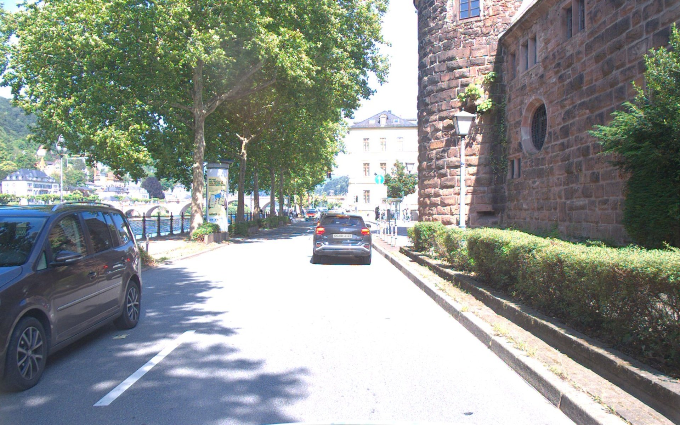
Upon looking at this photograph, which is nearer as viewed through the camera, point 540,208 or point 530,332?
point 530,332

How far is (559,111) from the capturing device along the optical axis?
19.9 m

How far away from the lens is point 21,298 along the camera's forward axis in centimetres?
507

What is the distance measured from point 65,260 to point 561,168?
17.2m

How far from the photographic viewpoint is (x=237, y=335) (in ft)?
23.6

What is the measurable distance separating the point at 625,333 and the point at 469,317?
2.66 m

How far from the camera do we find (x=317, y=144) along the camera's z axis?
51043 millimetres

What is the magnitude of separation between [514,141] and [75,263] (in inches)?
843

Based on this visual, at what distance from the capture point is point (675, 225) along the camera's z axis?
10925mm

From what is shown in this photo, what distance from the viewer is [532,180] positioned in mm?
22616

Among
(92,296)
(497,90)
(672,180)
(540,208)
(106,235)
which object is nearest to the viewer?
(92,296)

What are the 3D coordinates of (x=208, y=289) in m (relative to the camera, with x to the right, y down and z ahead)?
(-2.82, 1.58, 11.76)

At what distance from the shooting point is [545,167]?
21.2 meters

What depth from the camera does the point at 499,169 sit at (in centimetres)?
2562

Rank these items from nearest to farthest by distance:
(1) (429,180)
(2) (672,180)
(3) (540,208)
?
(2) (672,180) < (3) (540,208) < (1) (429,180)

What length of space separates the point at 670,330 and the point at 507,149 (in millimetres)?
21665

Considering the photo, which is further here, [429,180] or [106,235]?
[429,180]

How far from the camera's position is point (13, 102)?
96.6 feet

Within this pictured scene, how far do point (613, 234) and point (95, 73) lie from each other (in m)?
19.8

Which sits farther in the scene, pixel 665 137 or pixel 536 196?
pixel 536 196

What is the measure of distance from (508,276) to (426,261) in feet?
19.9

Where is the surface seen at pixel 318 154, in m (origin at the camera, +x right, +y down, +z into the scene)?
(-2.68, -5.11, 56.54)

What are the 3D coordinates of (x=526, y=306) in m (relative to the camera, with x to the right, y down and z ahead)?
(2.36, 1.21, 7.45)
